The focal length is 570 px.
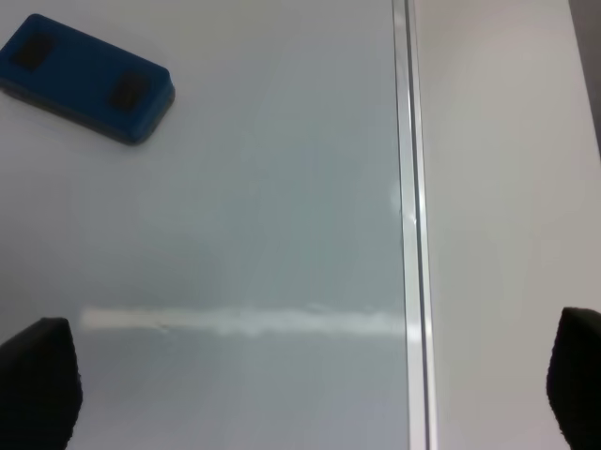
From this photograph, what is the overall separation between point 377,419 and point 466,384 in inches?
2.47

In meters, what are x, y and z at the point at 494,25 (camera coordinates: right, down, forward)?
(0.159, -0.166, 0.479)

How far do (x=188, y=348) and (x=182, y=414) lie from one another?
0.038 metres

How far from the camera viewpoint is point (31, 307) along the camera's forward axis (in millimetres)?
344

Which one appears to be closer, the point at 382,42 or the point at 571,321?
the point at 571,321

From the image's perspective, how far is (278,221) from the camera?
38.5cm

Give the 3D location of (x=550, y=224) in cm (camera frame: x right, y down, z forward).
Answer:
(17.8, -0.1, 41.5)

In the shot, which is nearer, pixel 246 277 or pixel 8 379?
pixel 8 379

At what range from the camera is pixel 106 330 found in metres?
0.344

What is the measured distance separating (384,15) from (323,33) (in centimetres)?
5.6

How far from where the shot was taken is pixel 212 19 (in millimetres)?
441

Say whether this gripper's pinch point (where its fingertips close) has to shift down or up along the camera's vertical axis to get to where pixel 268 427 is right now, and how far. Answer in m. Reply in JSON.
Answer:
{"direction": "down", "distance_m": 0.088}

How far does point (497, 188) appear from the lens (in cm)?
41.9

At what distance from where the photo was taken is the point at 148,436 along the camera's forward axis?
325 mm

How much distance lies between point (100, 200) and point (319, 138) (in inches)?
6.16

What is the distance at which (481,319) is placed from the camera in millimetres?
380

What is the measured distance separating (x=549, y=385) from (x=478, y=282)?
27.4cm

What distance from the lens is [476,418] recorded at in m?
0.356

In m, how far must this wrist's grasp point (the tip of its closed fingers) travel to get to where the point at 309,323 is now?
0.243

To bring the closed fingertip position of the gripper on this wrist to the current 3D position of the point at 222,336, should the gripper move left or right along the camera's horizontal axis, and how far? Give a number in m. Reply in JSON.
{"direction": "left", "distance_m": 0.052}

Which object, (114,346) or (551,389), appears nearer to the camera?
(551,389)

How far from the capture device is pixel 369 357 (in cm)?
35.9

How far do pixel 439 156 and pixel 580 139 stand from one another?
11.8 cm

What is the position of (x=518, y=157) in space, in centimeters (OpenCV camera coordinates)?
(16.2, -5.1, 43.2)

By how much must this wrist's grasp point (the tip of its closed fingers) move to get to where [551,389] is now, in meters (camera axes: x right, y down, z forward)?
(0.051, 0.005, 0.003)
